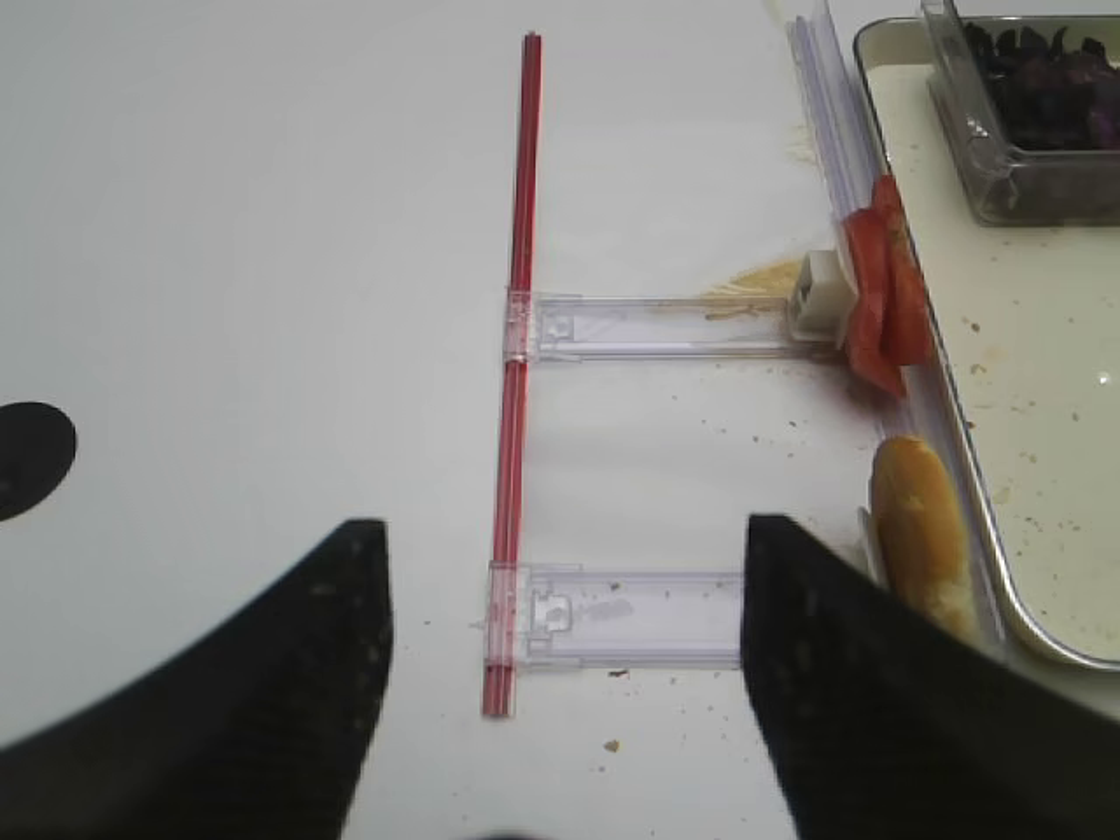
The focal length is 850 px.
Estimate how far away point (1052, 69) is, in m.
0.449
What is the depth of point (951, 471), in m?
0.358
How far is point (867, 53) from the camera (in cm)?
49.6
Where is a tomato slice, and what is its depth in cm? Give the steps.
Location: (865, 228)
Edges: (858, 211), (877, 385)
Apparent size = sqrt((877 - 858)^2 + (385 - 211)^2) = 175 px
Actual size: about 7.9 cm
Distance = focal length * actual size / apparent size = 850 * 7.9 / 175 = 38.4 cm
